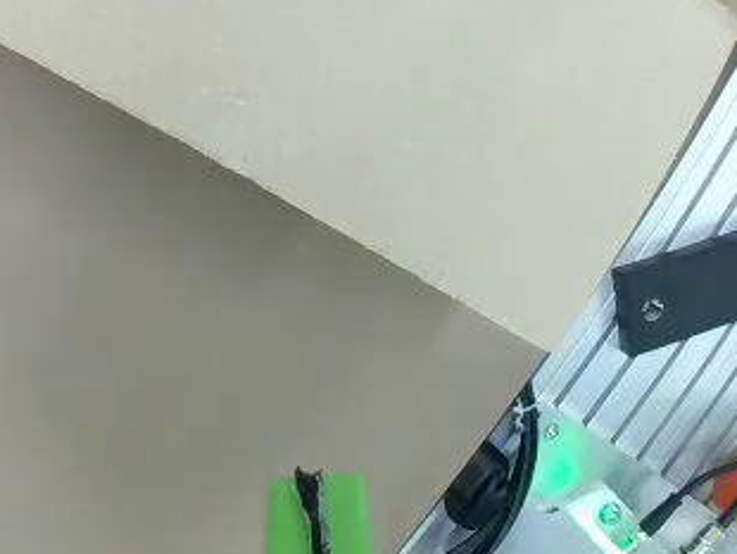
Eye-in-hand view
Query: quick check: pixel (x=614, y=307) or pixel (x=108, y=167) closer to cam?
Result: Pixel (x=108, y=167).
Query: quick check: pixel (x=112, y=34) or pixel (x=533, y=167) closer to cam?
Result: Pixel (x=112, y=34).
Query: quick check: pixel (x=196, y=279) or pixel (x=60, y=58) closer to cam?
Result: Pixel (x=60, y=58).
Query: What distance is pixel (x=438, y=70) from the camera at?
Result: 24.4 centimetres.
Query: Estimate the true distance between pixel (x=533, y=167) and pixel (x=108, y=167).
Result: 16.7 centimetres.
